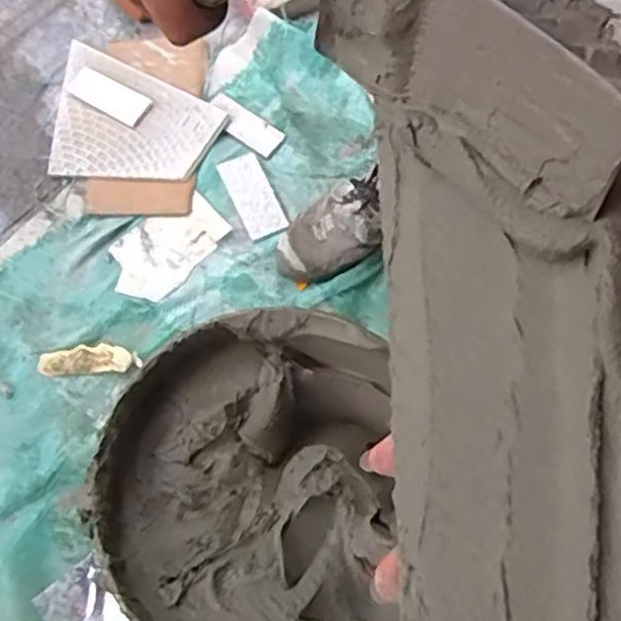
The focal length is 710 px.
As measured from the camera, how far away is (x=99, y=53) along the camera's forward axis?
1.184m

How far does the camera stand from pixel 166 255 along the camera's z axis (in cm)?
105.5

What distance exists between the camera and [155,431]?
2.137ft

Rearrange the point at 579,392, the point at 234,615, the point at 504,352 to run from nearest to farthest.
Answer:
the point at 579,392, the point at 504,352, the point at 234,615

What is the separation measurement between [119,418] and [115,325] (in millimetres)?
399

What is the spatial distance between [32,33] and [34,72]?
8.2cm

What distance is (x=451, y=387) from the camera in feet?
0.921

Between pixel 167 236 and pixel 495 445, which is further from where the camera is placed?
pixel 167 236

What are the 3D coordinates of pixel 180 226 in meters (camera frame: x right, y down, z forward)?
(-0.198, -0.129, 1.070)

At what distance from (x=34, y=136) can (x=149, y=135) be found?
18.4 centimetres

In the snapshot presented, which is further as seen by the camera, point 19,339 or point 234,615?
point 19,339

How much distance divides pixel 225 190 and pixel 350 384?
1.669 ft

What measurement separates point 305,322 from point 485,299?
378 mm

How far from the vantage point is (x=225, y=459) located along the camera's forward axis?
648 mm

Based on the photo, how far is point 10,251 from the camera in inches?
40.97

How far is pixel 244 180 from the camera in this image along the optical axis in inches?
43.24

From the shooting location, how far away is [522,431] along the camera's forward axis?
26.2 centimetres

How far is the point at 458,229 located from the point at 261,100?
918mm

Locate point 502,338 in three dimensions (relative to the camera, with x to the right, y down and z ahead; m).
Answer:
(0.074, 0.011, 0.278)

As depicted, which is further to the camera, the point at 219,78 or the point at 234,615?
the point at 219,78

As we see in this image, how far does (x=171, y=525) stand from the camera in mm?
622

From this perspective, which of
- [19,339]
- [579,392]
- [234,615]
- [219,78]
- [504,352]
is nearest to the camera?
[579,392]

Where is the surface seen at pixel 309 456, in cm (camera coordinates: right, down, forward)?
(-0.1, 13.9, 67.8)
